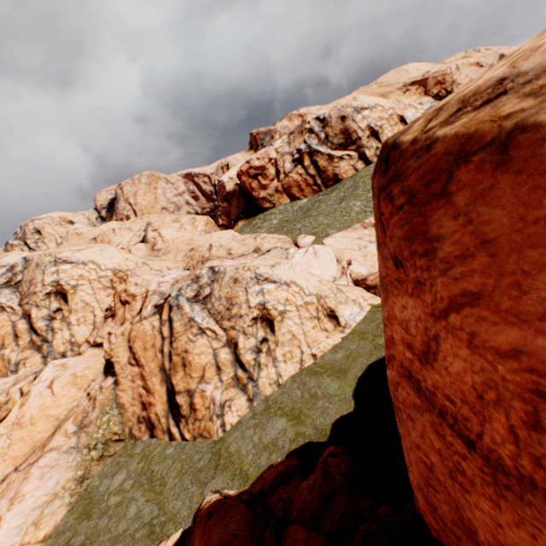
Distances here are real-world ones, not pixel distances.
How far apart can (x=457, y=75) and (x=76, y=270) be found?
73.0 meters

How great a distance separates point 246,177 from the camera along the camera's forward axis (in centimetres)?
5756

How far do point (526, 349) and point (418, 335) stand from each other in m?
0.89

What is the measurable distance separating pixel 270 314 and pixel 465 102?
14456 millimetres

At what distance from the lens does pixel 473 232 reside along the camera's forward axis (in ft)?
5.06

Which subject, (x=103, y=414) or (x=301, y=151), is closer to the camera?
(x=103, y=414)

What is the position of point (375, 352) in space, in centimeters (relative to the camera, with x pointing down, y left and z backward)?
(409, -527, -1401)

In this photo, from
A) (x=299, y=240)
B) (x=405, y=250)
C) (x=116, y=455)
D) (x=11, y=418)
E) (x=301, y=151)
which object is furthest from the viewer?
(x=301, y=151)

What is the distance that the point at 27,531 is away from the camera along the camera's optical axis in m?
12.3

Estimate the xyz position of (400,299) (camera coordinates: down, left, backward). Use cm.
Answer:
(23, -110, -235)

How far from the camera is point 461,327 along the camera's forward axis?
167 cm

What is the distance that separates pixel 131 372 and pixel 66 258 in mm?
21495

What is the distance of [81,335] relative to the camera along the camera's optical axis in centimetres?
2897

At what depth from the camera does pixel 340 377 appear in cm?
1338

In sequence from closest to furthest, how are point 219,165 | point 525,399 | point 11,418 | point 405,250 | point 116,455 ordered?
point 525,399 → point 405,250 → point 116,455 → point 11,418 → point 219,165

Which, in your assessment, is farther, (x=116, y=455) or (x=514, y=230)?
(x=116, y=455)

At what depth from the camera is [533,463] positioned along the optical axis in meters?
1.40

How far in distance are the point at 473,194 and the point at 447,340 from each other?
951 millimetres

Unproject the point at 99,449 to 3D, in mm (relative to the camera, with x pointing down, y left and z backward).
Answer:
(10007, 9862, -15508)

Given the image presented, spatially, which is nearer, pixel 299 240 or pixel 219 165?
pixel 299 240

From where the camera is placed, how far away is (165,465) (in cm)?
1334

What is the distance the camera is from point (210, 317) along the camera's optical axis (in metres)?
16.4

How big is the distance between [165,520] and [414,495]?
11.2 m
